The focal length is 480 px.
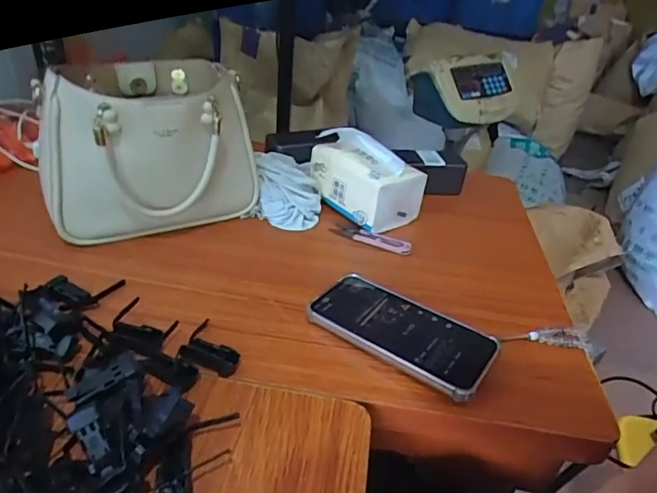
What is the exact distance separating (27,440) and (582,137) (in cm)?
248.1

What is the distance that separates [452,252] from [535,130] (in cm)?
148.5

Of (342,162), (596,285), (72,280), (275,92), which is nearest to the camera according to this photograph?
(72,280)

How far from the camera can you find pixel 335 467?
0.34 m

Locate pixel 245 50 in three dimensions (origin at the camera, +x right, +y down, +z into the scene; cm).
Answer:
(-22.3, -52.6, 128.5)

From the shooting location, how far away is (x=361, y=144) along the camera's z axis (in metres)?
0.59

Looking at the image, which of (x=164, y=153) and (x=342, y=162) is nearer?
(x=164, y=153)

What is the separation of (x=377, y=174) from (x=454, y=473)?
338mm

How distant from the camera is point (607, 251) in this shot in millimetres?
1108

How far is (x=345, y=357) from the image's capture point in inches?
16.95

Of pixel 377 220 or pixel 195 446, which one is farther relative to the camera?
pixel 377 220

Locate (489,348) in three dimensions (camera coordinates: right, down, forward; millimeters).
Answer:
(142, 90, 425)

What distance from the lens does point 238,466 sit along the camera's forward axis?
0.33 metres

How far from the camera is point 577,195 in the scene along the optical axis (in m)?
2.03

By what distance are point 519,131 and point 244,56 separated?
1.13m

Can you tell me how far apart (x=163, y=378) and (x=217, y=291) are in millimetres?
122

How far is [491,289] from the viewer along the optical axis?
0.53 m

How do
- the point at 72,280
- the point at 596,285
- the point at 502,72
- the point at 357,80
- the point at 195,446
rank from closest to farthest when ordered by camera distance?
the point at 195,446 → the point at 72,280 → the point at 502,72 → the point at 596,285 → the point at 357,80

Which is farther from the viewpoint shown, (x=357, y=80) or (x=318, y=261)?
(x=357, y=80)

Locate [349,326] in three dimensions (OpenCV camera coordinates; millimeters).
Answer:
(19, 74, 442)

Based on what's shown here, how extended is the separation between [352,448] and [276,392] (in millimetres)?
76

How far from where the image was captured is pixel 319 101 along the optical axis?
4.474 feet

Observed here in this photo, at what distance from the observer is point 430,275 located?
0.55 metres
